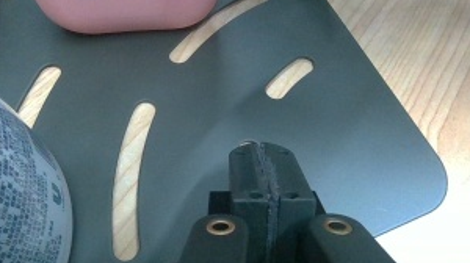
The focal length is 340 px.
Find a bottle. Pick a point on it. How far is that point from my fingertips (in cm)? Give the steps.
Where the fingertips would meet: at (258, 182), depth ~ 11.2 cm
Bottle: at (96, 3), depth ~ 11.9 cm
Forward = object depth - fingertip depth = 11.9 - 11.2 = 0.7 cm
Right of the fingertips ~ -5.6 cm
Down from the fingertips ~ -6.3 cm
Total distance = sqrt(forward**2 + right**2 + down**2) = sqrt(0.7**2 + (-5.6)**2 + (-6.3)**2) = 8.5 cm
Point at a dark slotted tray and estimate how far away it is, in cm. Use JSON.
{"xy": [339, 119], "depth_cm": 12.6}
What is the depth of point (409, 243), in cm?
11.0
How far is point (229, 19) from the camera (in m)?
0.14
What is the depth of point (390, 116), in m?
0.13
